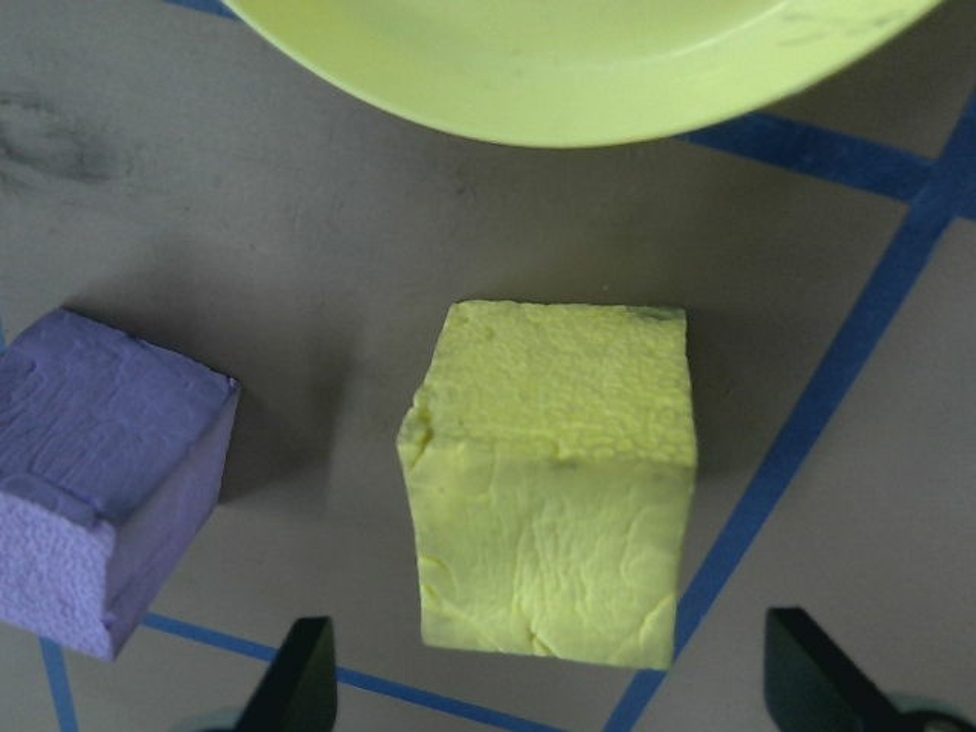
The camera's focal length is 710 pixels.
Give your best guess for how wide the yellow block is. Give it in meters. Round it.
0.06
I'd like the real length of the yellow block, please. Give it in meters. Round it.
0.08
